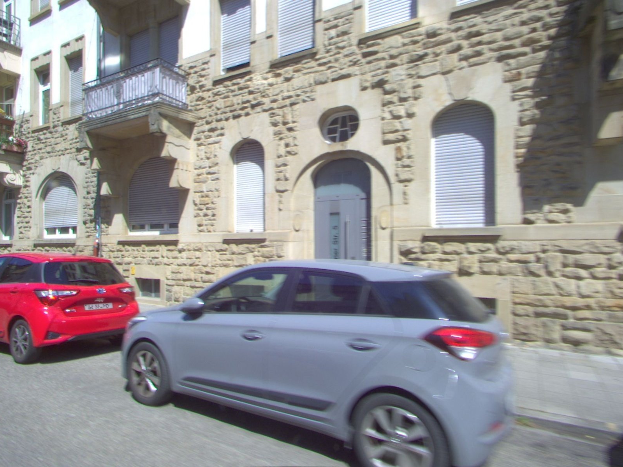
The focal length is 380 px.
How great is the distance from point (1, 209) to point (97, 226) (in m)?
6.18

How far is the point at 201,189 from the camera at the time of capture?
9.07 meters

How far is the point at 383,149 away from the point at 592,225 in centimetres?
332

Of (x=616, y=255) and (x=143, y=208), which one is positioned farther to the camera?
(x=143, y=208)

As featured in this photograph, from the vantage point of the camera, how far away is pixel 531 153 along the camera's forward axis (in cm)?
604

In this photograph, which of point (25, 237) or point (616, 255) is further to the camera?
point (25, 237)

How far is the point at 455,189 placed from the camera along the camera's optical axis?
6.72 m

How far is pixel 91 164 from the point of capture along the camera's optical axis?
36.6ft

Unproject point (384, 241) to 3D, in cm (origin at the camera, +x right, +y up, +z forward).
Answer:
(131, -15, 706)

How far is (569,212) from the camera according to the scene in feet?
19.0

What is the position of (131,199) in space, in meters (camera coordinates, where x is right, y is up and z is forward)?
(-5.15, 0.92, 10.60)

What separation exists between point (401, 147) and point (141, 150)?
704 centimetres

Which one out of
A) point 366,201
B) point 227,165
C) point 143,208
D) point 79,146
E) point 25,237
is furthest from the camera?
point 25,237

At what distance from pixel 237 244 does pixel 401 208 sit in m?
3.67

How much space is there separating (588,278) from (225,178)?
6.92 meters

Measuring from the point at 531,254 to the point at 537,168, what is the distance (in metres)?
1.25

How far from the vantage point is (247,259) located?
27.3 ft

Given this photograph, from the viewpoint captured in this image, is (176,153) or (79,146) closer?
(176,153)

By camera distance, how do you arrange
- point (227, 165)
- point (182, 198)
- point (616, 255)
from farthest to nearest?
point (182, 198)
point (227, 165)
point (616, 255)

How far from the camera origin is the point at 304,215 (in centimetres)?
783

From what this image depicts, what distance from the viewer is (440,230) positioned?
6.48 metres

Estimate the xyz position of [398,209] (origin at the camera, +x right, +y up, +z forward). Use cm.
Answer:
(155, 41, 696)

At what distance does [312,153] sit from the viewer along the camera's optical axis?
772 centimetres
